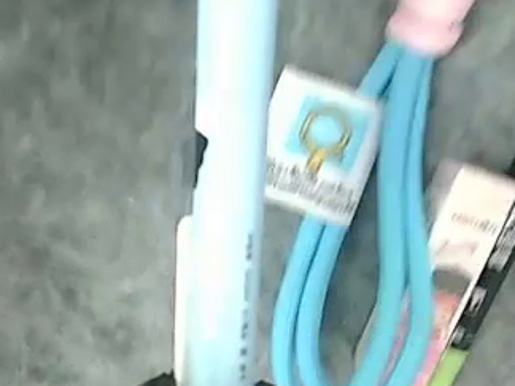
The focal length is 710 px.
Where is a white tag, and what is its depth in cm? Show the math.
Pixel: (323, 126)
Edges: (296, 210), (338, 84)
Span in pixels = √((338 − 296)² + (210 − 84)²) = 133 px
Actual span ≈ 3.1 cm
Distance from the camera = focal length × actual span ÷ span in pixels = 710 × 3.1 ÷ 133 = 16.5 cm
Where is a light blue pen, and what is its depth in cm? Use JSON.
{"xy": [221, 193], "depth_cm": 10.9}
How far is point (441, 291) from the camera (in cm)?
17.2
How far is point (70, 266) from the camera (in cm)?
18.1
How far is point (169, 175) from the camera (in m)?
0.174
